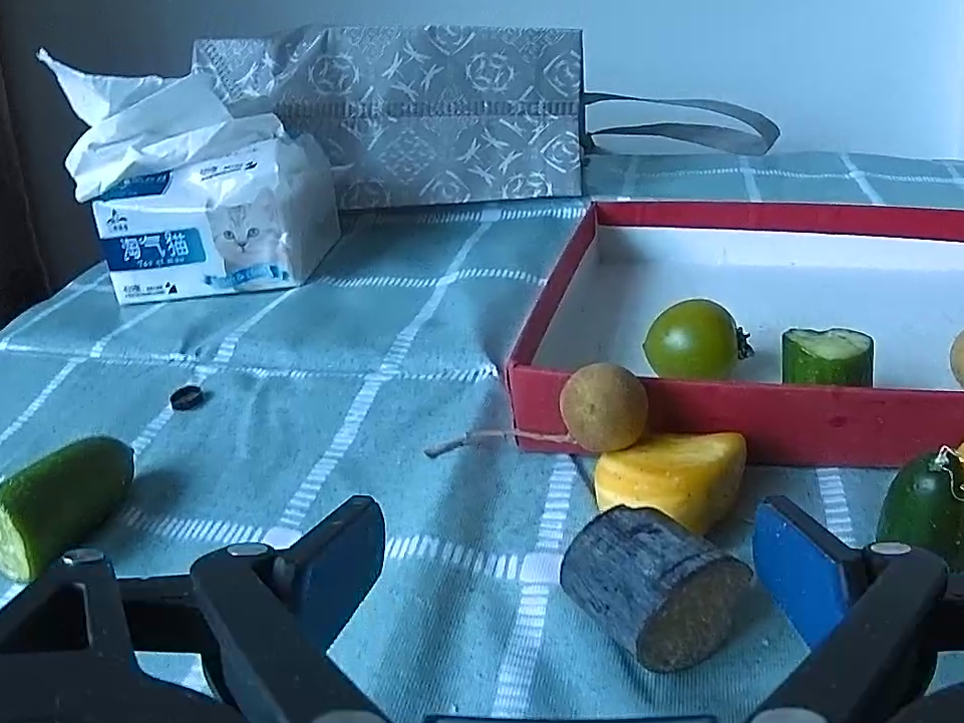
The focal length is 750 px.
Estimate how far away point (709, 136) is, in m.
0.599
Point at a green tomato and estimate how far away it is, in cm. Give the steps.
Pixel: (692, 338)
Endpoints: (644, 339), (745, 339)
Apparent size = 745 − 644 = 101 px
Real size ≈ 3.8 cm
Depth = focal length × real size / apparent size = 750 × 3.8 / 101 = 28.2 cm
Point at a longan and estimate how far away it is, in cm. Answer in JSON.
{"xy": [603, 406], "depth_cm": 21.6}
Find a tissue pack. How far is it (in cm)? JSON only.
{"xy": [212, 222], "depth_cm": 38.0}
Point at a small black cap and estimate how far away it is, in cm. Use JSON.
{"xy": [185, 398], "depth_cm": 29.6}
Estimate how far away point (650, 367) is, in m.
0.306
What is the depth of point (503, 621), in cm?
19.3
